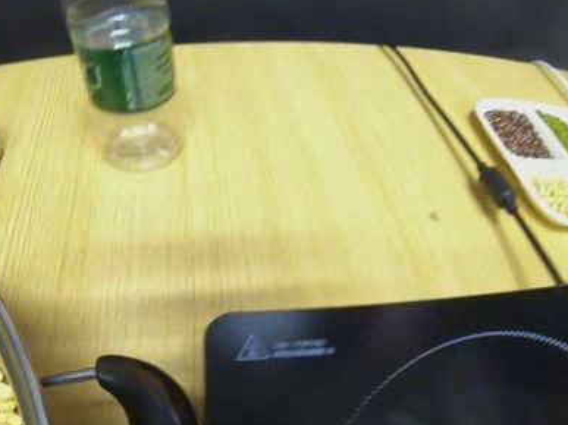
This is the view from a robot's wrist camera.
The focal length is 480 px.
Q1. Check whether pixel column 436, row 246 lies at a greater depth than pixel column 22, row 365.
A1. Yes

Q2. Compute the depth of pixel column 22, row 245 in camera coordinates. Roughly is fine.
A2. Roughly 26cm

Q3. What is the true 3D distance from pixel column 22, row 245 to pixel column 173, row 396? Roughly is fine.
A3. Roughly 19cm

